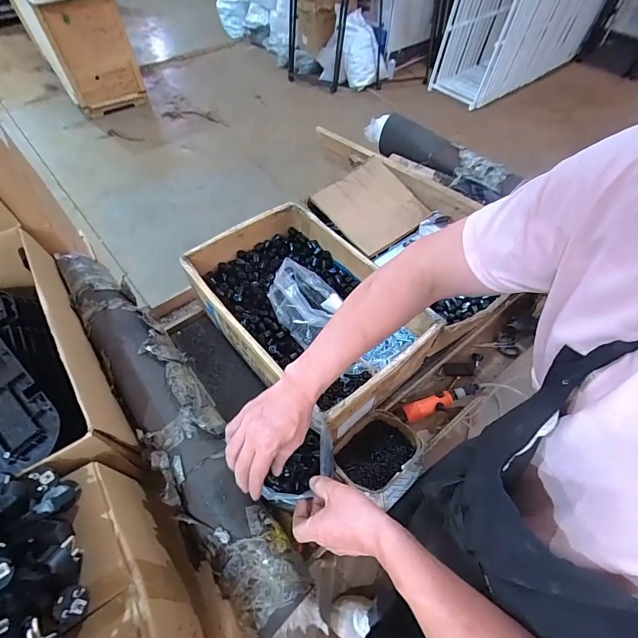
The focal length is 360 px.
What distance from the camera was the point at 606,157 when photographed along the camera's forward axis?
27.7cm

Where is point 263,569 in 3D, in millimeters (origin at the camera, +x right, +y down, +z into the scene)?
(-76, 342, 491)

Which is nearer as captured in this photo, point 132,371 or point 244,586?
point 244,586

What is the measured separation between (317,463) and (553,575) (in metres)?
0.391

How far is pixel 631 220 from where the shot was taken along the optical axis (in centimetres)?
24.8

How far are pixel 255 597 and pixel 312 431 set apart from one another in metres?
0.242

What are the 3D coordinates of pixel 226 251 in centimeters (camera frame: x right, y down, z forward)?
(-23.8, -17.5, 92.7)

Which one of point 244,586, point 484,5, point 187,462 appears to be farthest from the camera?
point 484,5

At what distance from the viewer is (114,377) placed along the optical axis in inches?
26.70

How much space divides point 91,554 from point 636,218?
2.148ft

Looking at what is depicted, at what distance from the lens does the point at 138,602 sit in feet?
1.409

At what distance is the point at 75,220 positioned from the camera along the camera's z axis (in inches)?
91.53

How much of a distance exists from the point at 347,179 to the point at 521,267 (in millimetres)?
814

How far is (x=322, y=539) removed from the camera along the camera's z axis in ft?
1.555

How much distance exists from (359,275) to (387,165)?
15.99 inches

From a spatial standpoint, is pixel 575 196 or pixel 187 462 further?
pixel 187 462

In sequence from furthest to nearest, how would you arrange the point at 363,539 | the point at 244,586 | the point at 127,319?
the point at 127,319, the point at 244,586, the point at 363,539

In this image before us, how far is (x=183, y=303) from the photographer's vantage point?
1.052 meters

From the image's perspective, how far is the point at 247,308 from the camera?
34.71 inches

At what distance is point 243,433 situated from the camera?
50.3cm

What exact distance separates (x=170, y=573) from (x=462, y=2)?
106.14 inches

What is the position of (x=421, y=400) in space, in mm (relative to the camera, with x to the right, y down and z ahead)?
(238, 189, 836)

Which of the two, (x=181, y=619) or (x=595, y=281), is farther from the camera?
(x=181, y=619)
